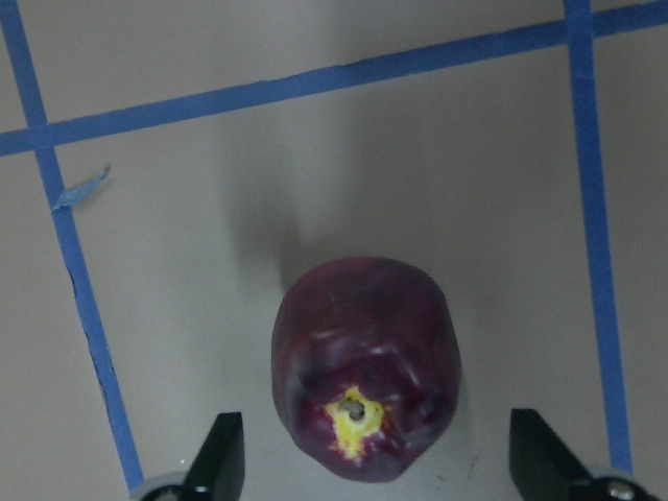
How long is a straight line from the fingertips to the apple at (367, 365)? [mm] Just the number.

24

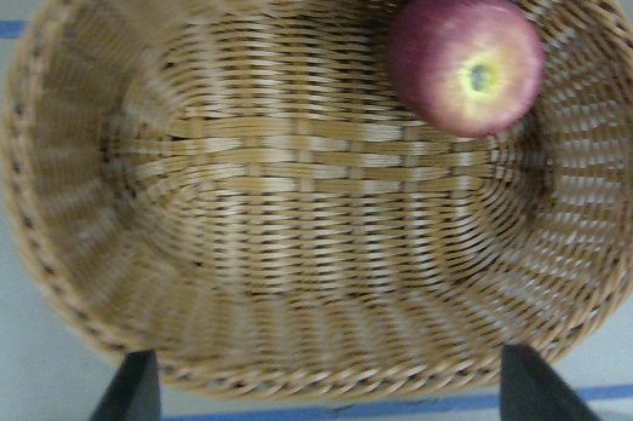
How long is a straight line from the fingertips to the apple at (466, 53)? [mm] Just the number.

174

